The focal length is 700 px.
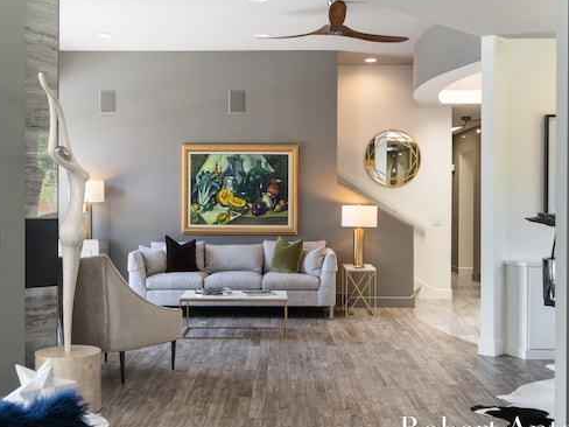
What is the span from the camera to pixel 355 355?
19.7ft

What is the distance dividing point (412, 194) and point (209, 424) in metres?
6.25

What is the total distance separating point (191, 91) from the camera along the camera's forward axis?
8806mm

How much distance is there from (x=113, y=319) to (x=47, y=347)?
0.63 meters

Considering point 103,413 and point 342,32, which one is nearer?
point 103,413

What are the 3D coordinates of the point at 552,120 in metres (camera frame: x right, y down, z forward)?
(2.27, -0.79, 5.97)

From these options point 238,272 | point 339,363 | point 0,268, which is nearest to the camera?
point 0,268

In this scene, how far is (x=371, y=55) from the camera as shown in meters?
9.04

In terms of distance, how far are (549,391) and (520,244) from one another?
161cm

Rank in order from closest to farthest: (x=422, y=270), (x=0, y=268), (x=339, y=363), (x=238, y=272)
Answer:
(x=0, y=268) < (x=339, y=363) < (x=238, y=272) < (x=422, y=270)

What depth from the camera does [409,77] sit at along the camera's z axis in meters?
9.62

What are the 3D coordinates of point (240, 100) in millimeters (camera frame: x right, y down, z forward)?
(-553, -1423, 8798)

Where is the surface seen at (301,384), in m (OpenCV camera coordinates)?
(0.12, 1.21, 4.98)

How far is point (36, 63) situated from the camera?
4.16 m

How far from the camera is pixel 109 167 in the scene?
8.79m

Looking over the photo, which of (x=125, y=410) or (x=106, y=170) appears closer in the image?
(x=125, y=410)

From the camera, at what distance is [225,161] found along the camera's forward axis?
28.8 feet

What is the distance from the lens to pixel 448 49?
7.17 meters

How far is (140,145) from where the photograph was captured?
28.8ft

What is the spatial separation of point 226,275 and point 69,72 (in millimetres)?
3382

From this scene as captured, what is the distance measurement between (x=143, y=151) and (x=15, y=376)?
5074 mm

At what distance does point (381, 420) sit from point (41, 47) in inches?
119

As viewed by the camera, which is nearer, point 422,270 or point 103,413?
point 103,413
